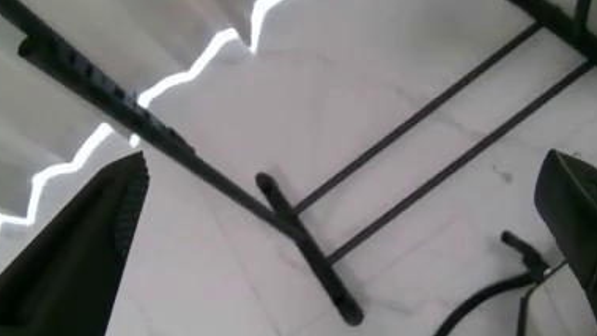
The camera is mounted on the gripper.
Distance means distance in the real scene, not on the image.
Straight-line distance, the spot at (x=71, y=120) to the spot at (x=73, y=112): 41 millimetres.
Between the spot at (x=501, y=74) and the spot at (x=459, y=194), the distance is 286 millimetres.
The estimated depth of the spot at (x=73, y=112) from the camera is 1312 millimetres.
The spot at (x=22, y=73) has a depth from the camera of 1152 millimetres.
